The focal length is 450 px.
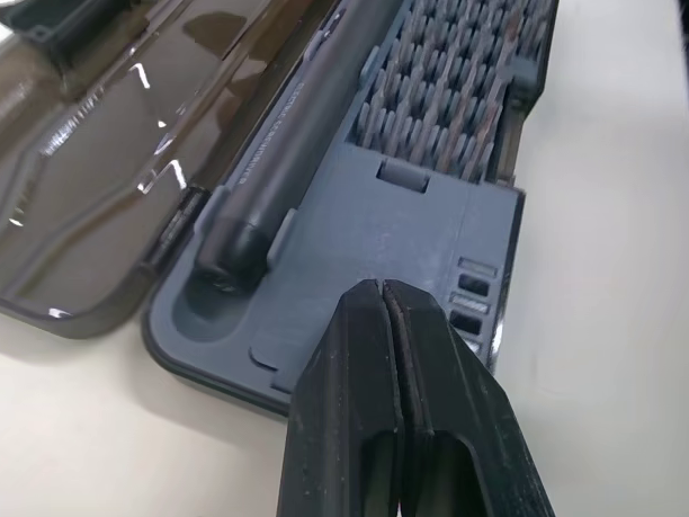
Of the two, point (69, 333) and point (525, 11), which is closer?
point (69, 333)

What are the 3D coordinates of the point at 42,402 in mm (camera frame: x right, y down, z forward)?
(-68, 33, 98)

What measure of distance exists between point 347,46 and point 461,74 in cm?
3.8

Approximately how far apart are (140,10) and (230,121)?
63mm

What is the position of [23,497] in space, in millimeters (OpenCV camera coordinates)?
(-66, 49, 89)

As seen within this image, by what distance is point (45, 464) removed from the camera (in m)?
0.09

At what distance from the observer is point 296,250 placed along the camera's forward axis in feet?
0.35

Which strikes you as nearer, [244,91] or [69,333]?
[69,333]

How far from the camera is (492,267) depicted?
10.9 centimetres

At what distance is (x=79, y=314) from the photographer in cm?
10.4

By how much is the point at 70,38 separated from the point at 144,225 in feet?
0.25

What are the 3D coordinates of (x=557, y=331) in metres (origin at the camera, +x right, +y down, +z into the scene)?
(0.056, 0.019, 0.116)

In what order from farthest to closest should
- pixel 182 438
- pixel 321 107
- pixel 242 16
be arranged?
pixel 242 16, pixel 321 107, pixel 182 438

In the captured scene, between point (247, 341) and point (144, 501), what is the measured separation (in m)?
0.04

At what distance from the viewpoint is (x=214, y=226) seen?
99mm

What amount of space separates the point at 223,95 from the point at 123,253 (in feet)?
0.20

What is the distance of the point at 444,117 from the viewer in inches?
5.38

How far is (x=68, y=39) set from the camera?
0.460 feet

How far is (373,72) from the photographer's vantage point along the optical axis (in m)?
0.14

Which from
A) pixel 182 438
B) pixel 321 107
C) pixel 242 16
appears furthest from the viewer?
pixel 242 16

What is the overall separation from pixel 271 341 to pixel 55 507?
0.181 ft

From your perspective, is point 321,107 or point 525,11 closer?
point 321,107

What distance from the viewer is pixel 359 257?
0.353ft
